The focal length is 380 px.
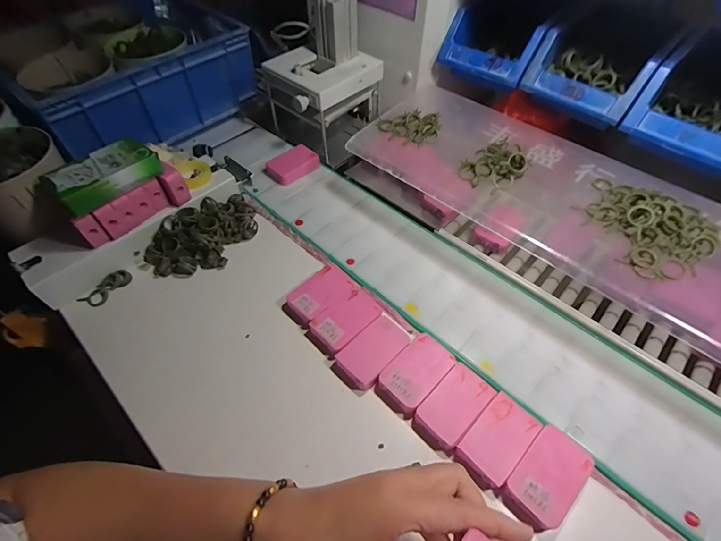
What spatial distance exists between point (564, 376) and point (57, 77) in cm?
73.6

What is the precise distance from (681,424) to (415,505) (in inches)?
11.44

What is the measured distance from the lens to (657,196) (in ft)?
1.219

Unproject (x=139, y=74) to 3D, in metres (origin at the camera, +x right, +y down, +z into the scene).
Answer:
(-0.299, -0.265, 0.509)

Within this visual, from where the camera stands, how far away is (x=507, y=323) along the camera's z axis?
1.314ft

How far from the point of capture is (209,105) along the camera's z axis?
0.619 meters

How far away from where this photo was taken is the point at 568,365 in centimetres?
37.4

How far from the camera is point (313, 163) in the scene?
557 mm

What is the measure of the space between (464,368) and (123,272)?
40.1 centimetres

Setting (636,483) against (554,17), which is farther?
(554,17)

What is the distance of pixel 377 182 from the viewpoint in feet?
1.876

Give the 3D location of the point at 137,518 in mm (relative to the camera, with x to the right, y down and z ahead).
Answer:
(-153, 169, 257)

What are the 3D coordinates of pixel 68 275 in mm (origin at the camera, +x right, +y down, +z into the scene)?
(-318, 6, 409)

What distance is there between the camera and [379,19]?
544 mm

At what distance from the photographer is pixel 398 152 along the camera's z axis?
1.457 ft

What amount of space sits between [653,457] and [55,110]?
2.398 ft

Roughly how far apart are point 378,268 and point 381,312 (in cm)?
6.7

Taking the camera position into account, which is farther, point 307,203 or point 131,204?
point 307,203

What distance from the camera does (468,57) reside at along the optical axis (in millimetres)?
493

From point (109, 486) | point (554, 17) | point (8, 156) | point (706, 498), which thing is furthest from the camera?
point (554, 17)

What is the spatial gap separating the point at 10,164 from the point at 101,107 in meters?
0.169

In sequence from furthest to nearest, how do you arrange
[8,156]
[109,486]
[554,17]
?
1. [554,17]
2. [8,156]
3. [109,486]
